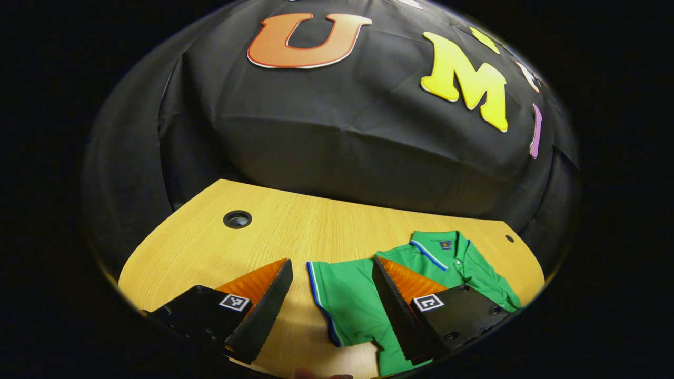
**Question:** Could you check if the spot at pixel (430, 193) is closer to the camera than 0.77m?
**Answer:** Yes

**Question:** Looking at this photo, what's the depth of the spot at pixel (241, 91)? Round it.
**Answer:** I'd estimate 0.26m.

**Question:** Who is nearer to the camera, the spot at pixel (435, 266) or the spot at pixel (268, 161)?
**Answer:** The closer one is the spot at pixel (435, 266).

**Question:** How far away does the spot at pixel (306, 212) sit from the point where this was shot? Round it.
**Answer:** It's about 0.33m away.

